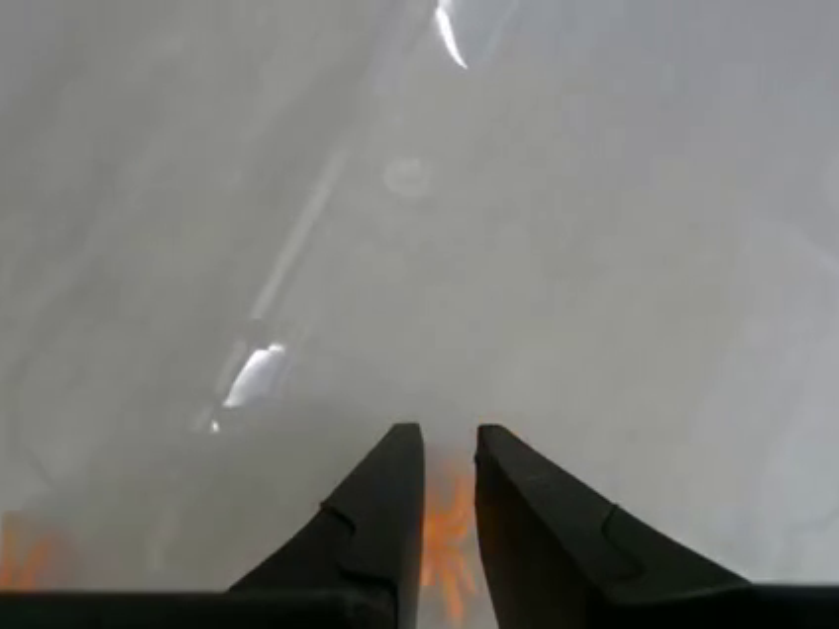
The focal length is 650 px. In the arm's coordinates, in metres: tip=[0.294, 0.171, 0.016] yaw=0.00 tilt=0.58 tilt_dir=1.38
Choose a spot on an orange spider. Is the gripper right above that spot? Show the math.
Orange spider: pixel (446, 525)
Where the gripper would land: (437, 468)
Error right in the image ≈ 0.002 m
Error up in the image ≈ -0.011 m
Image right, in the arm's axes = (cos(yaw), sin(yaw)) = (cos(0.00), sin(0.00)) = (1.000, 0.000)
Image up, in the arm's axes = (-sin(yaw), cos(yaw)) = (0.000, 1.000)
Move = error right × image right + error up × image up = 0.002 × (1.000, 0.000) + (-0.011) × (0.000, 1.000) = (0.002, -0.011) m
New position = tip + move = (0.294, 0.171) + (0.002, -0.011) = (0.296, 0.160) m
Length of the move = √(0.002² + (-0.011)²) = 0.011 m
Lined up (within 0.02 m)? 0.011 < 0.02, so yes
